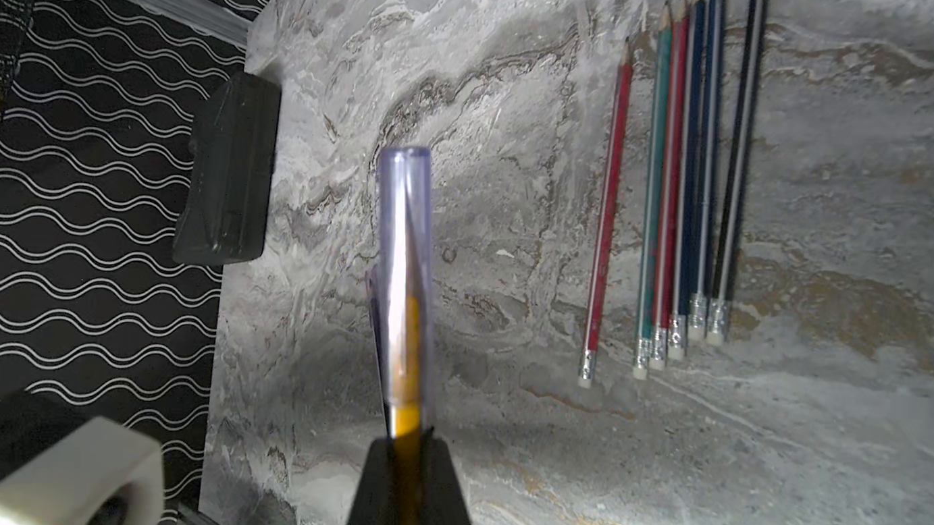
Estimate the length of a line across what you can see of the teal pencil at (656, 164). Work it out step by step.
Real size: about 18.6 cm
Endpoints: (642, 379), (667, 2)
Size in pixels = sqrt((667 - 642)^2 + (379 - 2)^2) = 378 px
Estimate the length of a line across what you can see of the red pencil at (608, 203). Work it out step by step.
Real size: about 18.3 cm
Endpoints: (584, 386), (630, 40)
Size in pixels = sqrt((630 - 584)^2 + (386 - 40)^2) = 349 px
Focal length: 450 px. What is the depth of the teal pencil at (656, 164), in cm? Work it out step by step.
Depth = focal length * real size / size in pixels = 450 * 18.6 / 378 = 22.1 cm
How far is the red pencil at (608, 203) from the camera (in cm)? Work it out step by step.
Depth = focal length * real size / size in pixels = 450 * 18.3 / 349 = 23.6 cm
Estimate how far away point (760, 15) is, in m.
0.211
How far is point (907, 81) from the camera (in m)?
0.174
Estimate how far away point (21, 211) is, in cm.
58.9
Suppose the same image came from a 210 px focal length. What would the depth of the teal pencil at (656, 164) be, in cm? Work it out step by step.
Depth = focal length * real size / size in pixels = 210 * 18.6 / 378 = 10.3 cm
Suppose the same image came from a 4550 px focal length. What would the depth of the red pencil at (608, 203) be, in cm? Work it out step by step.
Depth = focal length * real size / size in pixels = 4550 * 18.3 / 349 = 238.6 cm
